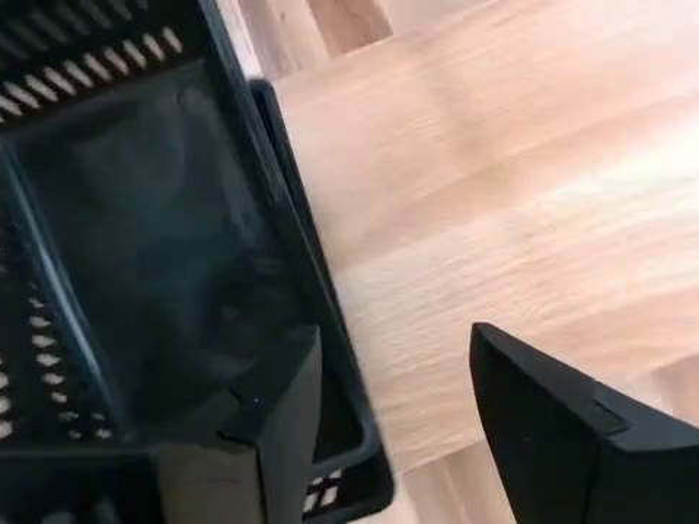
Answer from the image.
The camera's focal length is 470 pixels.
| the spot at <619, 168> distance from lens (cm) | 21.5 |
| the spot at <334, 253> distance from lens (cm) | 21.5 |
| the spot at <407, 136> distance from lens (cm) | 23.0 |
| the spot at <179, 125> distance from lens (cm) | 21.2 |
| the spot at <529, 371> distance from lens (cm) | 7.8 |
